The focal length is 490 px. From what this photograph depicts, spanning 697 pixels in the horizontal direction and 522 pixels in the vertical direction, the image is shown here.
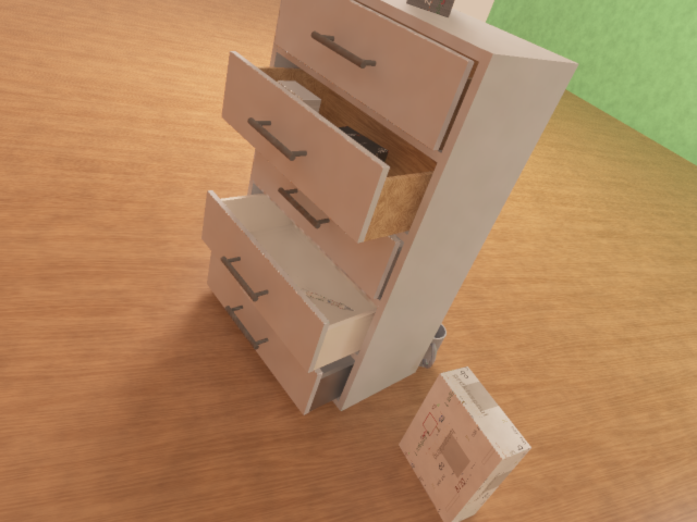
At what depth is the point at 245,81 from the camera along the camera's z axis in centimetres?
80.7

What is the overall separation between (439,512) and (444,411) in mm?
191

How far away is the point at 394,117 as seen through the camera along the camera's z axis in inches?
27.32

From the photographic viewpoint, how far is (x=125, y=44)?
7.595 feet

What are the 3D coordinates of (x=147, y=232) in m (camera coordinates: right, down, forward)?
(-0.517, -0.074, 1.252)

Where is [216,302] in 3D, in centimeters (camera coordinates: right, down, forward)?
(-30.4, 9.6, 111.7)

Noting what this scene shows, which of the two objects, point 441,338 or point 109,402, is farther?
point 441,338

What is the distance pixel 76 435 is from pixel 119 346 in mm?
198

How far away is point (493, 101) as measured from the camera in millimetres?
637

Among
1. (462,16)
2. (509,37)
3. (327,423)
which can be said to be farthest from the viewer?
(327,423)

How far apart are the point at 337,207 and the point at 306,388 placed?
0.37m

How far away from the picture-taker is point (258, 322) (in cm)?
98.1

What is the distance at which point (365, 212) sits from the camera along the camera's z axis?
65.3 cm

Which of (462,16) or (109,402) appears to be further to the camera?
(109,402)

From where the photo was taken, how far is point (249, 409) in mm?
919

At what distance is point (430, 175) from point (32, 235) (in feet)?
3.14

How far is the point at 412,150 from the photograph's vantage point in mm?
864
